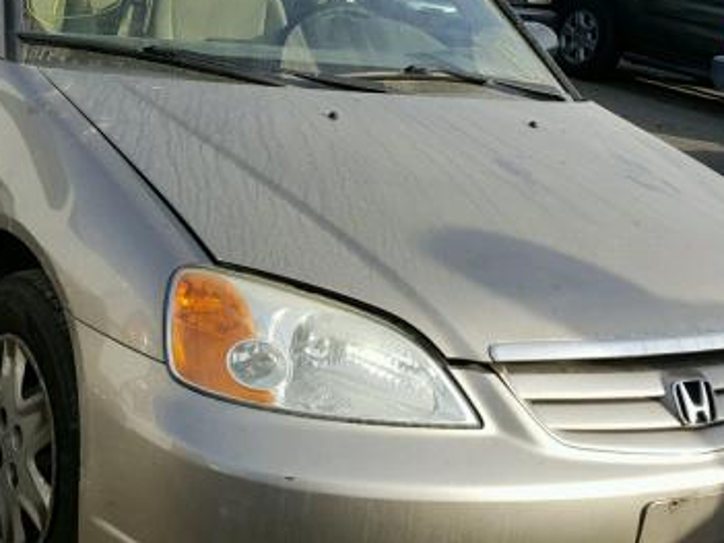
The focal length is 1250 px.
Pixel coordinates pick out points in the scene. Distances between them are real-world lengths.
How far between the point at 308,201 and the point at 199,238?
11.2 inches

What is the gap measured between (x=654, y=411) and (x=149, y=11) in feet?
5.44

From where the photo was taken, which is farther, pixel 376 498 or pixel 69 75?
pixel 69 75

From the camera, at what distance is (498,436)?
2137 mm

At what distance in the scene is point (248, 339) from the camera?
2.15m

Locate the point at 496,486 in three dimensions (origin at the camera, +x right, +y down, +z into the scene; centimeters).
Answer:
(22, 35, 209)

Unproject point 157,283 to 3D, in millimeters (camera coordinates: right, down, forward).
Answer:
(-358, 22, 2183)

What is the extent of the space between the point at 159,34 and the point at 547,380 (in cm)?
145

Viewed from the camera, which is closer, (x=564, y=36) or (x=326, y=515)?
(x=326, y=515)

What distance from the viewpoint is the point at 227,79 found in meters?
2.99

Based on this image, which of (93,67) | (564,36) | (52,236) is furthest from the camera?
(564,36)

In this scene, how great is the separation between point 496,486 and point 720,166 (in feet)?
22.9

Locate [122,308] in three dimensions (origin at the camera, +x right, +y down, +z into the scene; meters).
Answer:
(-0.42, 0.07, 2.21)

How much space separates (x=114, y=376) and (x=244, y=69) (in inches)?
44.7

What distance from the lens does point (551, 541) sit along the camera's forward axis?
214 cm

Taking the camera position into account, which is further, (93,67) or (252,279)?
(93,67)

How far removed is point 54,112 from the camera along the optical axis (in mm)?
2609

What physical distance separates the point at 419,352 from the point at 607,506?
411 mm

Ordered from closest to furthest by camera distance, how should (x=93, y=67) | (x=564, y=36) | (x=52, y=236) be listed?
(x=52, y=236) → (x=93, y=67) → (x=564, y=36)

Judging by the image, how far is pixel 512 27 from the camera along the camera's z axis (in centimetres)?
383

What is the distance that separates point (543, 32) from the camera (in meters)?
4.09

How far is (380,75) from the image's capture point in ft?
10.8

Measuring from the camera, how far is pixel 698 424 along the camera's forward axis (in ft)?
7.61
